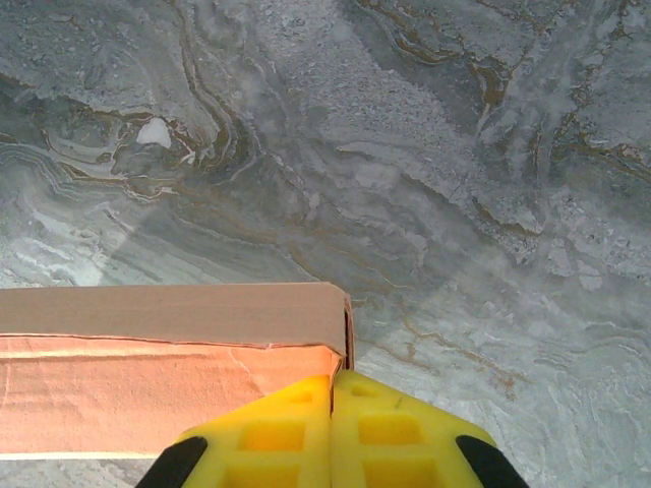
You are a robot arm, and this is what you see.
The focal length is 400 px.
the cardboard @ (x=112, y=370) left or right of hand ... left
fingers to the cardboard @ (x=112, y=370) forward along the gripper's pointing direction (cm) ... 1.1
